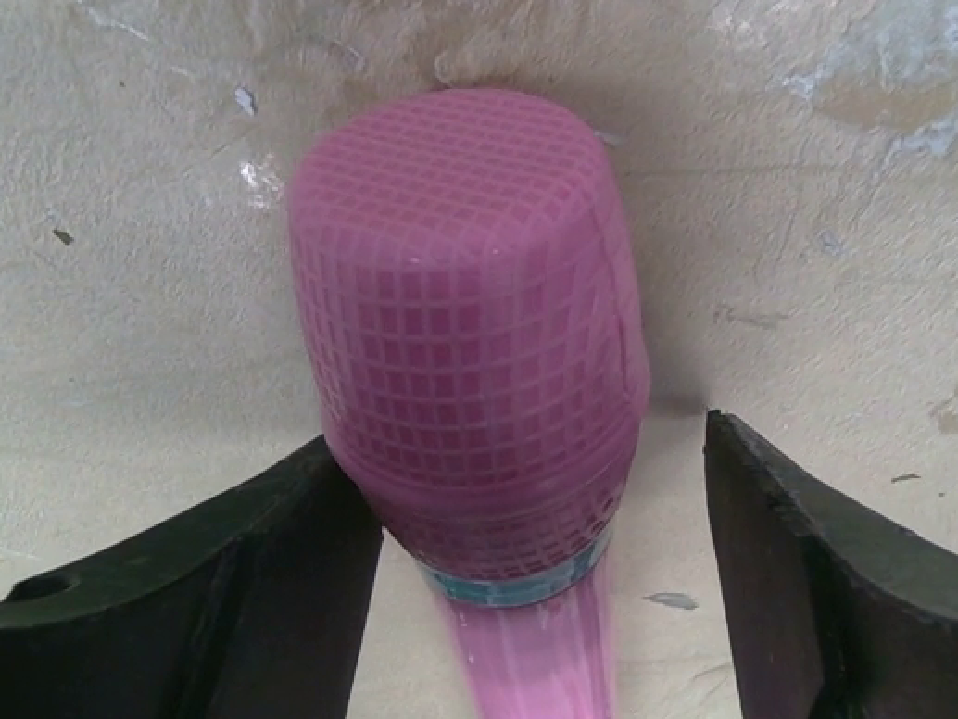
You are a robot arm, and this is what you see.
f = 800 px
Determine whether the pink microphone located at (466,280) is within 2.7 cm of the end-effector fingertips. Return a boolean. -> false
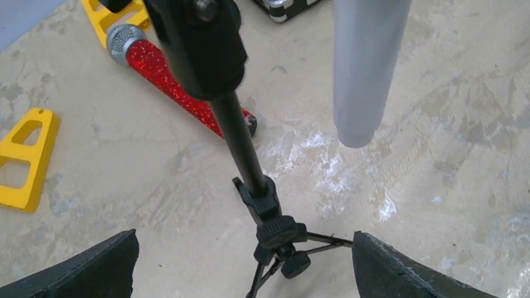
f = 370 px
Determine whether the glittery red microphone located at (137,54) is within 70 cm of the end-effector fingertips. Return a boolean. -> true
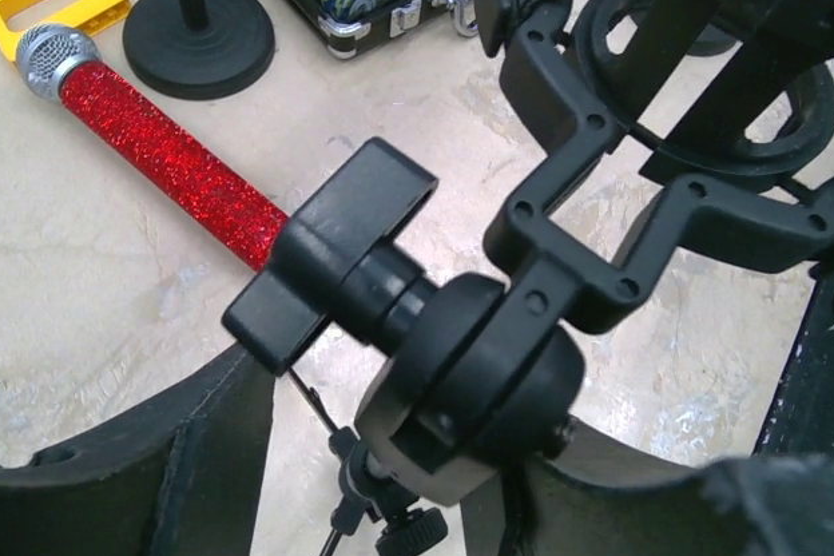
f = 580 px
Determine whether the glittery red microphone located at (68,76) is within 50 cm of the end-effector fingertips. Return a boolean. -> true
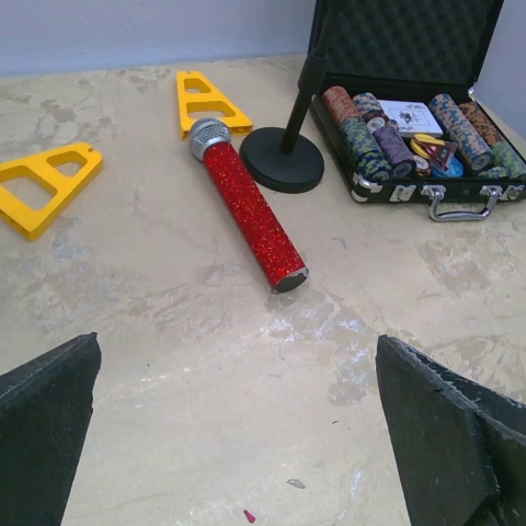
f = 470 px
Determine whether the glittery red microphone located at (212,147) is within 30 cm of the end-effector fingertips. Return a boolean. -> false
